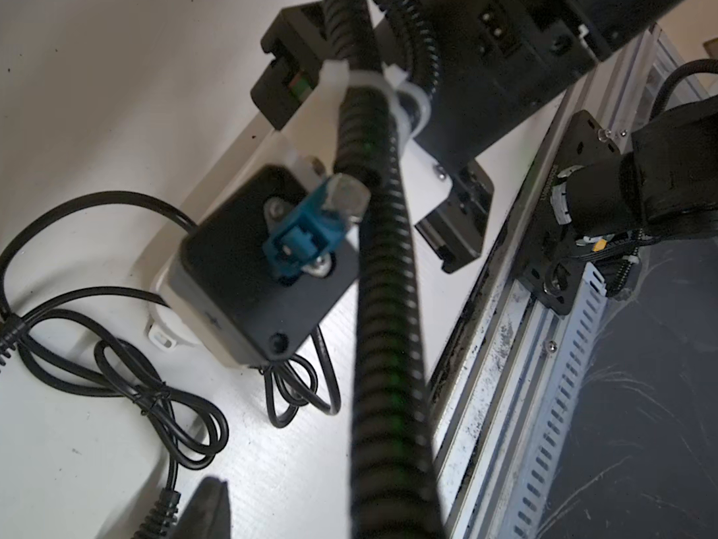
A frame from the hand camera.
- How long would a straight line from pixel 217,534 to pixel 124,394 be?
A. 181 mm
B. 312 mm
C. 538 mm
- A
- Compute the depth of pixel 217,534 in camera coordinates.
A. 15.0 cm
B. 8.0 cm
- B
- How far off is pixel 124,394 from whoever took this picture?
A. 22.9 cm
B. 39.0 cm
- A
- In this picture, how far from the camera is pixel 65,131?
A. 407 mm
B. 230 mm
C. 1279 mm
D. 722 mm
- B
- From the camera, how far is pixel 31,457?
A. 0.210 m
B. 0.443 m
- A
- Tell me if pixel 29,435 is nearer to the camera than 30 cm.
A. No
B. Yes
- B
